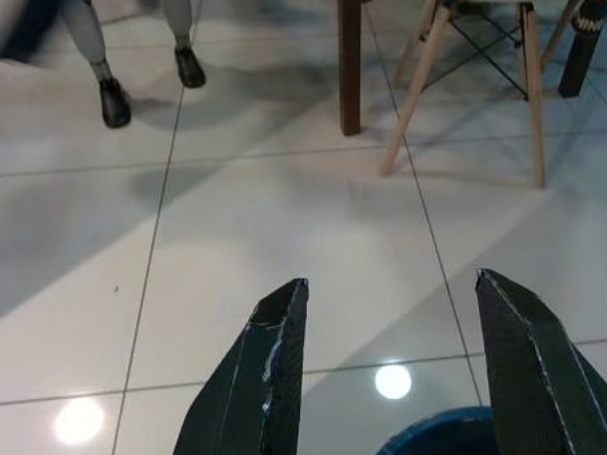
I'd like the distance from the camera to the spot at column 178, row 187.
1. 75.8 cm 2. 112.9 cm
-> 2
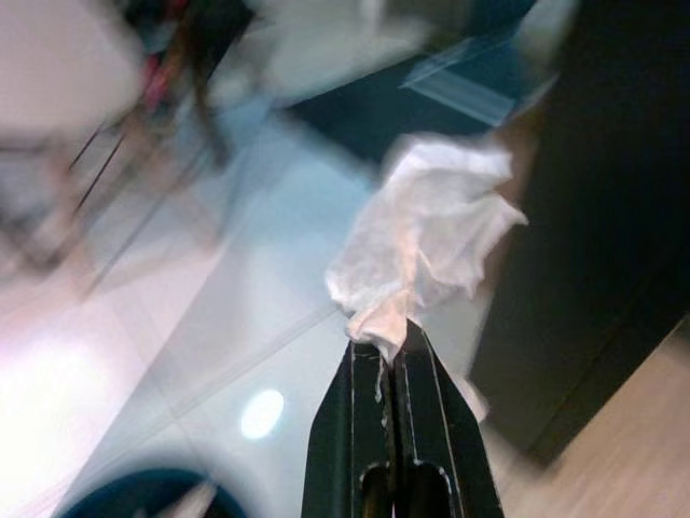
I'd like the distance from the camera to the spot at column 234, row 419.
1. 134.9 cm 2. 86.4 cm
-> 2
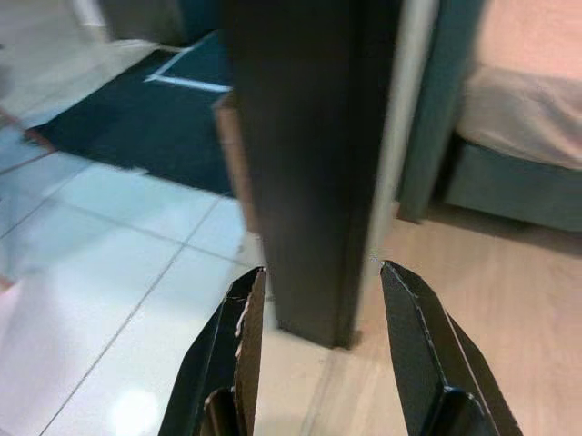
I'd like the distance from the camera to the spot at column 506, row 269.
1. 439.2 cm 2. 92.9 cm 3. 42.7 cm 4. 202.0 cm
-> 2
